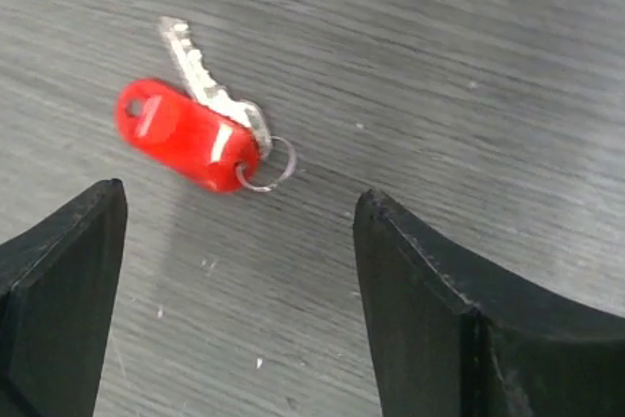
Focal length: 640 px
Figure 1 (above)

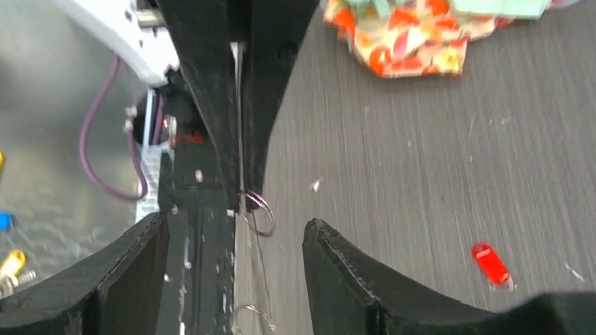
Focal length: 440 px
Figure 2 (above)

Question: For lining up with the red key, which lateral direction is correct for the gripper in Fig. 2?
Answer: Right

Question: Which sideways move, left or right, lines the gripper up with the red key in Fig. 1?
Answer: Left

